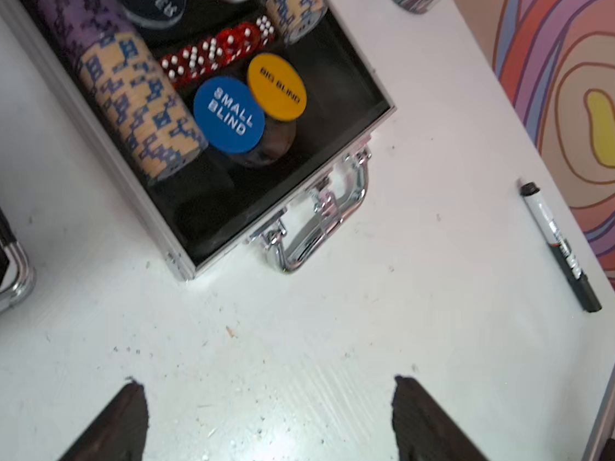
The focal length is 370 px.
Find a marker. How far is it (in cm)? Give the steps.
Position in the image: (527, 189)
Opposite edges: (524, 182), (595, 311)
Span in pixels = √((595 - 524)² + (311 - 182)²) = 147 px
Actual span ≈ 14.6 cm
Depth = focal length × actual span / span in pixels = 370 × 14.6 / 147 = 36.7 cm
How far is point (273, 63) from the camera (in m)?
0.232
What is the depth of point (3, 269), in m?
0.150
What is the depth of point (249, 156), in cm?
22.3
